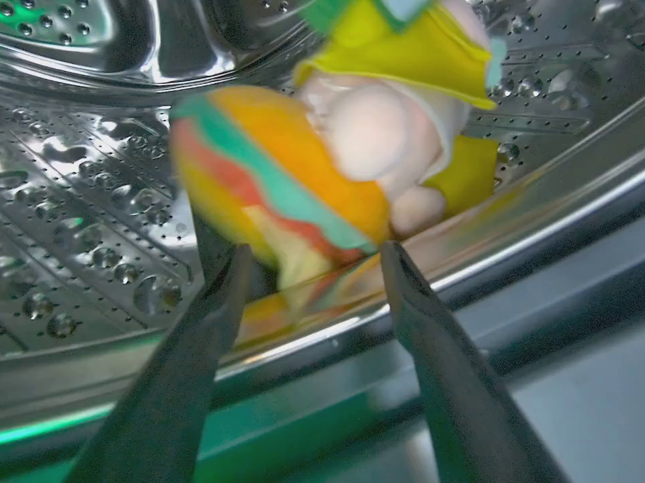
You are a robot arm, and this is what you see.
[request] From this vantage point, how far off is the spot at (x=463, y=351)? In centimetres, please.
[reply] 6.7 cm
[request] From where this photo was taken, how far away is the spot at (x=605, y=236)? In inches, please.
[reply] 3.4 in
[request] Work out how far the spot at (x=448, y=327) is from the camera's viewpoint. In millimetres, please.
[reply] 72 mm
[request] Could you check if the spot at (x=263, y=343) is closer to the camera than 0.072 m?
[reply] no
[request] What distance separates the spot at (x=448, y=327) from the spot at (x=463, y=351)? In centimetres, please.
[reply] 0.6 cm
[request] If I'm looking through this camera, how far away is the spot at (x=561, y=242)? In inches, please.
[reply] 3.6 in
